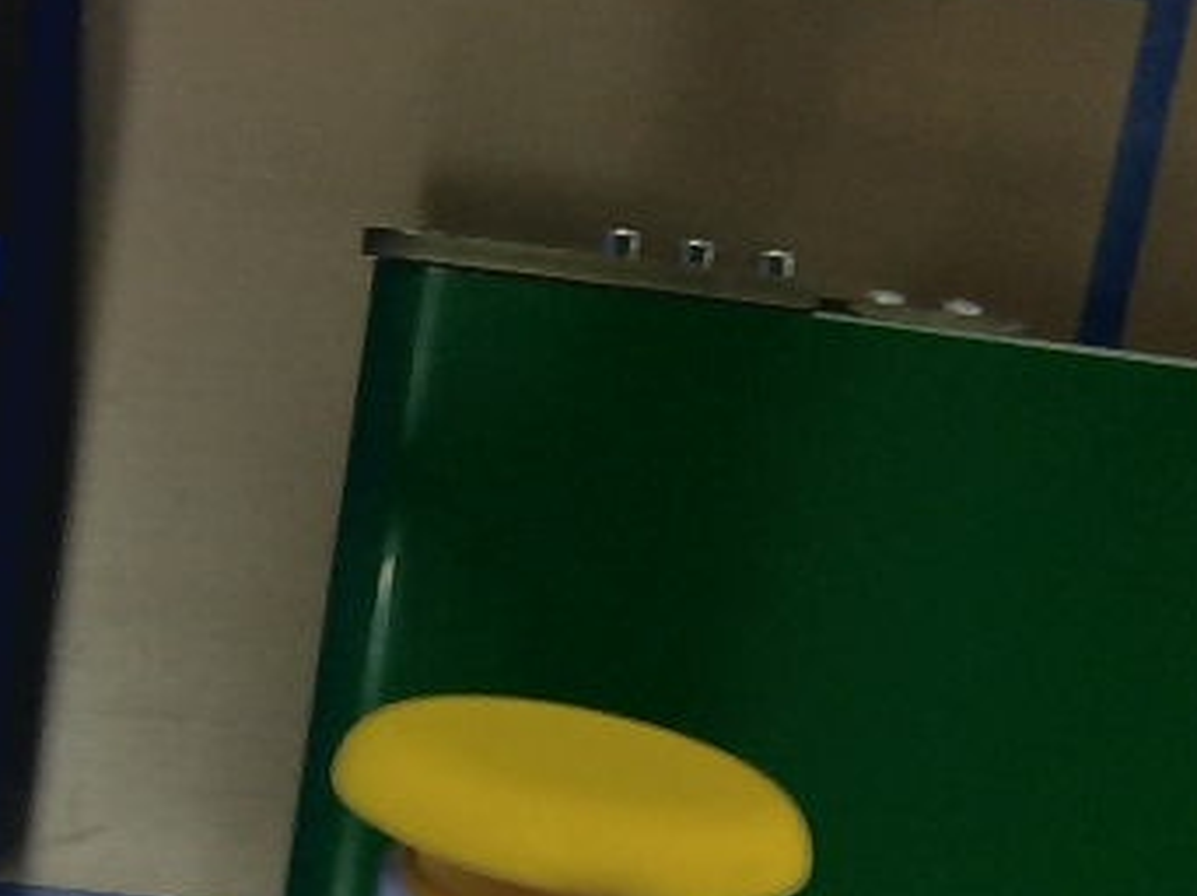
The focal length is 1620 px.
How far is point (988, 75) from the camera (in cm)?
35.5
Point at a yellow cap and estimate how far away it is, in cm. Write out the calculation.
Location: (565, 803)
Edge pixels: (352, 735), (790, 891)
Span in pixels = √((790 - 352)² + (891 - 735)²) = 465 px
Actual span ≈ 4.0 cm
Depth = focal length · actual span / span in pixels = 1620 · 4.0 / 465 = 13.9 cm
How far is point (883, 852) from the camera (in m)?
0.31
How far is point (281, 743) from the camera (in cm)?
37.8
